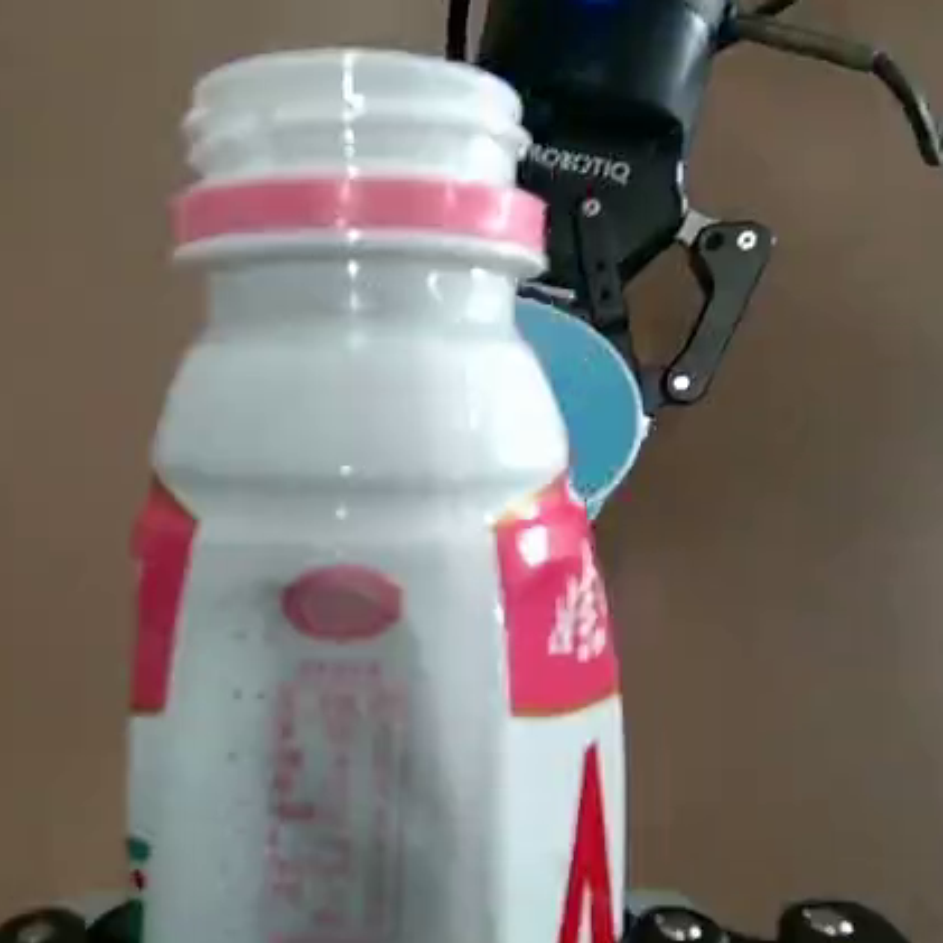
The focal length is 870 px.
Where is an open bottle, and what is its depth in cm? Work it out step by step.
Pixel: (343, 561)
Opposite edges: (137, 561), (594, 561)
Apparent size = 594 - 137 = 457 px
Physical size ≈ 4.8 cm
Distance = focal length * physical size / apparent size = 870 * 4.8 / 457 = 9.1 cm
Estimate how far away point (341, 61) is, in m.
0.086
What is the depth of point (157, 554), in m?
0.088
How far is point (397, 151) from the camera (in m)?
0.087
